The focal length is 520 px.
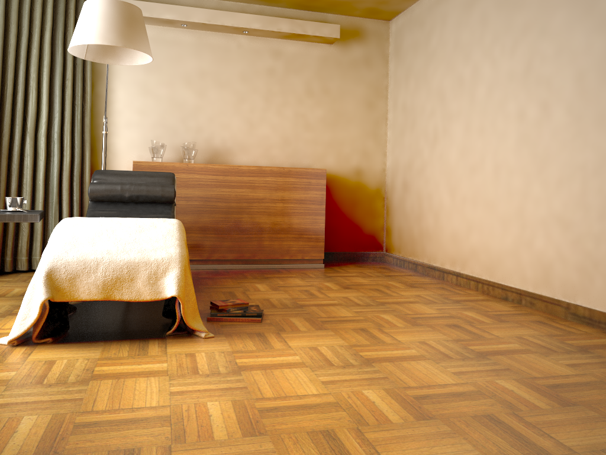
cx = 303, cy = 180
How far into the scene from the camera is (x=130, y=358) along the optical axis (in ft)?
6.74

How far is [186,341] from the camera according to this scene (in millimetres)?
2302

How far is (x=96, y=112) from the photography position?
15.2 ft

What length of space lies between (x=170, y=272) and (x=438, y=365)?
3.92 ft

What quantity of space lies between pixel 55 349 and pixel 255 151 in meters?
3.09

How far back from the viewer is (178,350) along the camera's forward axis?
2170 millimetres

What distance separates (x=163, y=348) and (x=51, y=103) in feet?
9.06

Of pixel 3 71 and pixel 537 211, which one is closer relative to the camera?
pixel 537 211

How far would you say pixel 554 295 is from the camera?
3056 millimetres

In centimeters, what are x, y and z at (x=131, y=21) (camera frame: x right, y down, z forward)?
(-93, -86, 284)

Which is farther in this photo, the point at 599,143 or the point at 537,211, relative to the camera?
the point at 537,211

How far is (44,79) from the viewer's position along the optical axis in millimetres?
4081

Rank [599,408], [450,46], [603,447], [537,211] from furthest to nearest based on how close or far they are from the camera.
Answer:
[450,46] > [537,211] > [599,408] > [603,447]

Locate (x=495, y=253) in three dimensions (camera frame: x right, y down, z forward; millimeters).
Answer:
(1324, 506, 3604)

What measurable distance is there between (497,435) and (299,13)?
441 cm

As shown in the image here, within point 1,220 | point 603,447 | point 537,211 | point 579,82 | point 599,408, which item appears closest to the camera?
point 603,447

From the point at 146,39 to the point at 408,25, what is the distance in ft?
9.52

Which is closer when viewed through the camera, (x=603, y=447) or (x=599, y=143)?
(x=603, y=447)

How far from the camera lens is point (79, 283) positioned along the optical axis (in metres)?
2.21

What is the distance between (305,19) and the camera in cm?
517

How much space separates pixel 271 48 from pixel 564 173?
301 centimetres

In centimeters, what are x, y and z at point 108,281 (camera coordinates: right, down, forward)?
(-84, 43, 224)

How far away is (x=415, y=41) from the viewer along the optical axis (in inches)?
191
